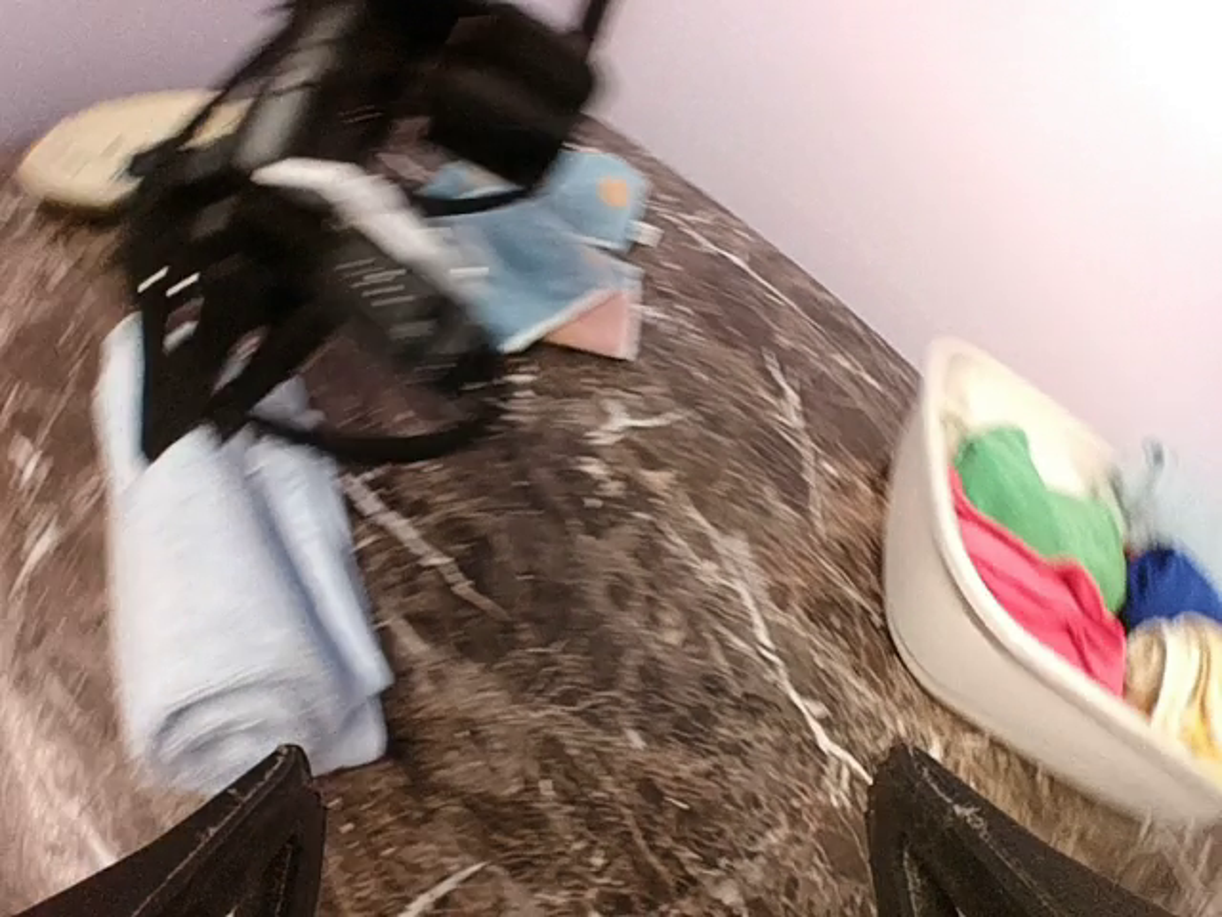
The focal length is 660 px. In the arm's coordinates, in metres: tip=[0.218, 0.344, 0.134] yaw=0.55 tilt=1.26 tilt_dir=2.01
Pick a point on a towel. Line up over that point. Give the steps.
Towel: pixel (249, 654)
Spot straight below the gripper: (471, 886)
Gap right in the image ≈ -0.071 m
Gap up in the image ≈ 0.037 m
Image right, in the arm's axes = (cos(yaw), sin(yaw)) = (cos(0.55), sin(0.55)) = (0.853, 0.523)
Image up, in the arm's axes = (-sin(yaw), cos(yaw)) = (-0.523, 0.853)
Move = gap right · image right + gap up · image up = -0.071 · (0.853, 0.523) + 0.037 · (-0.523, 0.853) = (-0.080, -0.006) m
Goal = tip + move = (0.218, 0.344) + (-0.080, -0.006) = (0.138, 0.338) m
Distance to move = √((-0.080)² + (-0.006)²) = 0.080 m
Lined up to begin with (within 0.02 m)? 0.080 ≥ 0.02, so no
